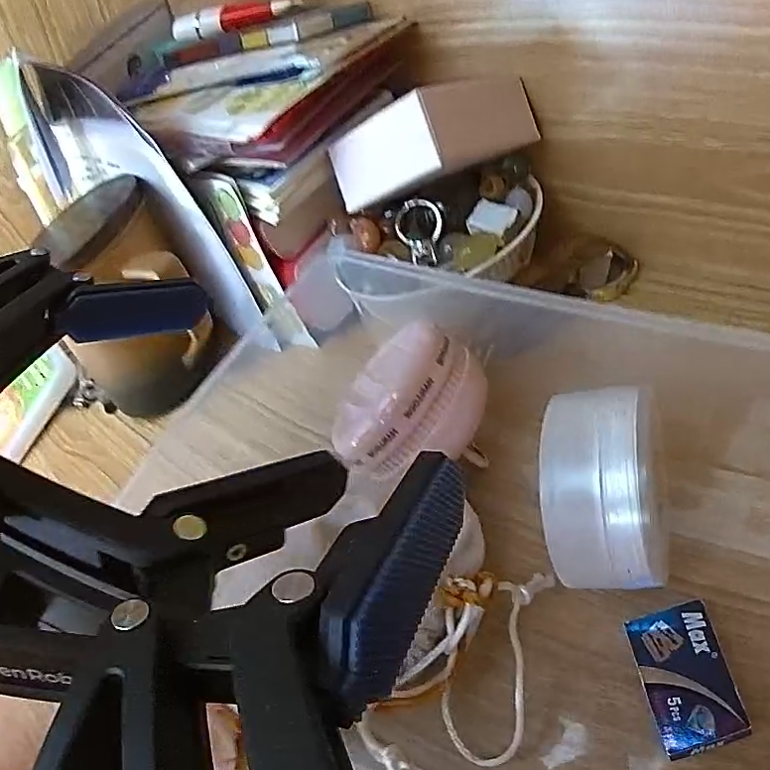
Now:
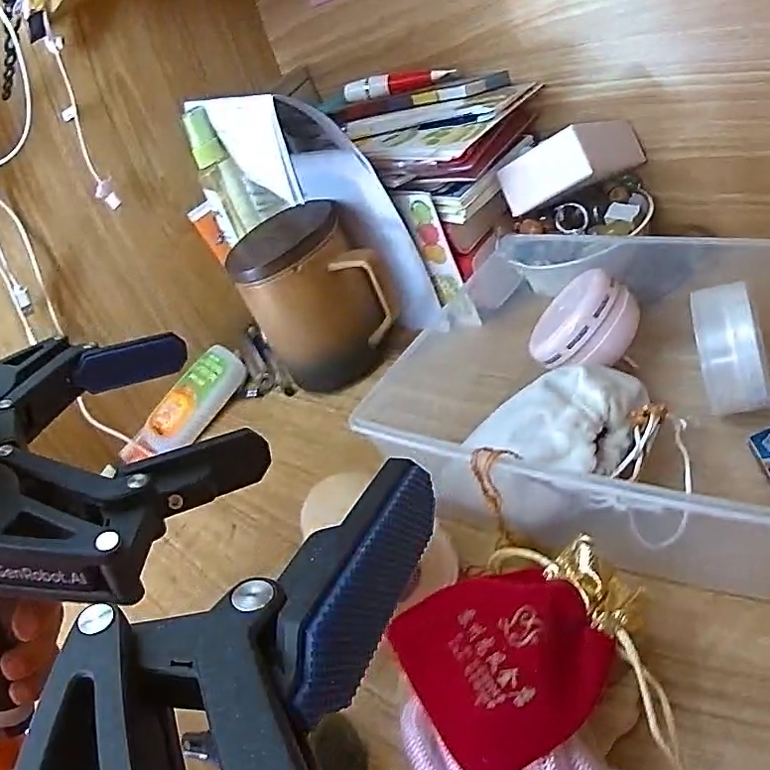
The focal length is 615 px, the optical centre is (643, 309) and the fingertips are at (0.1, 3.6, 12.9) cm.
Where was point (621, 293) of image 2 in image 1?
[458, 364]
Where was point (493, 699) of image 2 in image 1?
out of view
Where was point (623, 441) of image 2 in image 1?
[428, 624]
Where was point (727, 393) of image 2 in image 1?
[586, 569]
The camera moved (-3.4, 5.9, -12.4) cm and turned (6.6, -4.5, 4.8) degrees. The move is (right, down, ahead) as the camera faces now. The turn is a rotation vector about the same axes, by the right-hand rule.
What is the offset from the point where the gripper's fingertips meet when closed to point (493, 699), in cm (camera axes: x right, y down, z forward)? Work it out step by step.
Same point in image 1: out of view, so can't triangulate
Depth by eye: about 15.8 cm
Right of the camera: about -4.6 cm
Down from the camera: about 12.0 cm
Offset = (right, down, depth) - fingertips = (-4.6, 12.0, 15.8) - (0.1, 3.6, 12.9) = (-4.7, 8.4, 2.9) cm
Between the fingers? no
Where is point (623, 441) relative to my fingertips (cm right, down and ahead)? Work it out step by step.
Same point in image 1: (428, 624)
Lens distortion: too large to triangulate
Depth by eye: about 27.8 cm
Right of the camera = (x - centre x) * depth / focal length = (623 - 643) * 27.8 / 615 = -0.9 cm
Down from the camera = (y - centre y) * depth / focal length = (441 - 309) * 27.8 / 615 = 6.0 cm
Offset = (right, down, depth) - fingertips = (-0.9, 6.0, 27.8) - (0.1, 3.6, 12.9) = (-1.0, 2.4, 14.9) cm
Between the fingers? no
